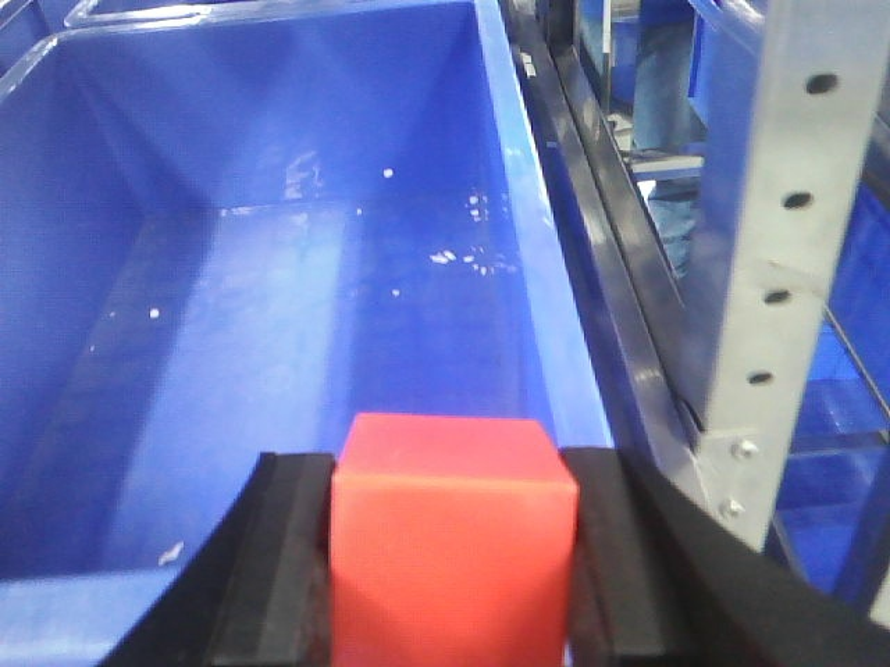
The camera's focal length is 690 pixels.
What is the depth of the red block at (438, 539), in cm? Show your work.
Real size ≈ 3.5 cm
Edge pixels: (328, 539), (575, 539)
Size in pixels = 575 - 328 = 247 px
Distance from the camera = focal length * real size / size in pixels = 690 * 3.5 / 247 = 9.8 cm
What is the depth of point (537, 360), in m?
0.252
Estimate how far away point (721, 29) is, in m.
0.290
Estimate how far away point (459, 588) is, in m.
0.098
